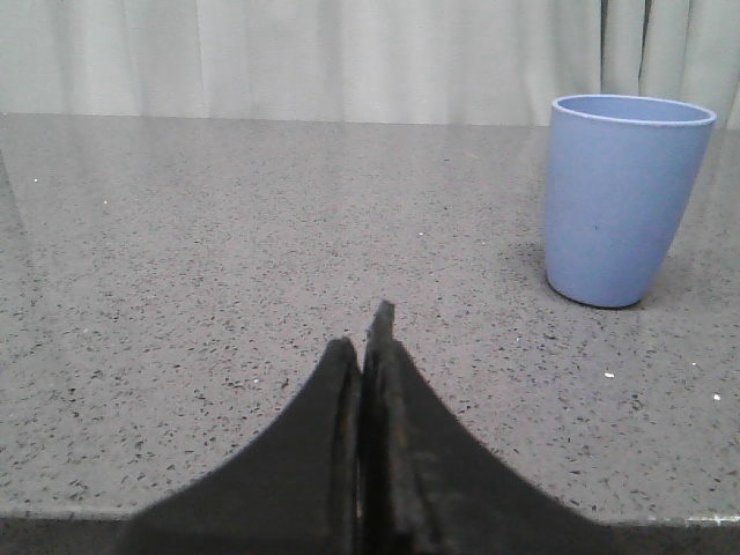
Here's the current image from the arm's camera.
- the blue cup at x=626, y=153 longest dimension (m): 0.12
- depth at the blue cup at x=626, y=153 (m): 0.27
